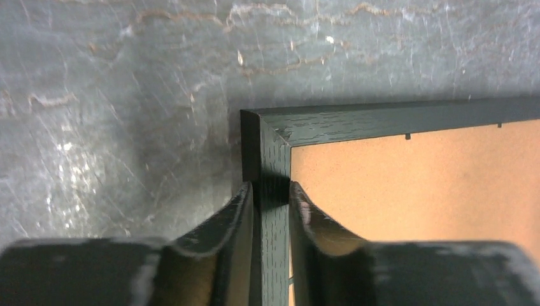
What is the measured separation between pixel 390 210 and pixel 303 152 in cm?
9.1

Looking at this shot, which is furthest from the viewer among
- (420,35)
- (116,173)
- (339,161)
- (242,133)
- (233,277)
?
(420,35)

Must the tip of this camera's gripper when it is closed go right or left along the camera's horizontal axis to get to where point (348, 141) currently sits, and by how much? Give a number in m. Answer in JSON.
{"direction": "right", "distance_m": 0.049}

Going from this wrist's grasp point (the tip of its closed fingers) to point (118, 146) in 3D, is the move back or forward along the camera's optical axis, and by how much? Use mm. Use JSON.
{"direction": "back", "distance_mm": 21}

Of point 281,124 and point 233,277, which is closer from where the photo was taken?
point 233,277

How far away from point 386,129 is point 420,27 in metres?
0.086

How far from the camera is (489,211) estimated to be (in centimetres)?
26.8

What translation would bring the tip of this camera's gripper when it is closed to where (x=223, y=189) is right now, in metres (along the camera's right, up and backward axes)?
(-0.027, -0.002, -0.008)

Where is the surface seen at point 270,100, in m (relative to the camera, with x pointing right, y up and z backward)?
(-0.002, 0.031, -0.158)

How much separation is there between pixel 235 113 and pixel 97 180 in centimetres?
7.4

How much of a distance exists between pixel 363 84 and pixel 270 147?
89 millimetres

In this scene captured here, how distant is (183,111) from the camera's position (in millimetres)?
138

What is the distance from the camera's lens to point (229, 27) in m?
0.139

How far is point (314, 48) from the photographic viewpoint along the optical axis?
16.3 cm

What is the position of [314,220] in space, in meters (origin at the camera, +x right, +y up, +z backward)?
(0.013, -0.022, -0.091)

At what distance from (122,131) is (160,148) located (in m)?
0.019

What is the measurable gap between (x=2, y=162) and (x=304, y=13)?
15.8cm

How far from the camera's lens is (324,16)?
0.528 ft

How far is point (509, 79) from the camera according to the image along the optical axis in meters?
0.265

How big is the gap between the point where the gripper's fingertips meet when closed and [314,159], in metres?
0.035

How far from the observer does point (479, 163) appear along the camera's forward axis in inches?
9.56

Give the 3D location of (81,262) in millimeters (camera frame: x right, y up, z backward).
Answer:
(-23, -13, -32)

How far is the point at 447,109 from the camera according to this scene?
198mm

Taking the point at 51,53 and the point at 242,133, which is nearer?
the point at 51,53

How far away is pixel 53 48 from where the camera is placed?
0.110 meters

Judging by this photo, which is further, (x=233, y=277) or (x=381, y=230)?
(x=381, y=230)

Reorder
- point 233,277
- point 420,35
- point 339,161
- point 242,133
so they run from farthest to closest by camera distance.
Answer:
point 420,35 > point 339,161 > point 242,133 > point 233,277
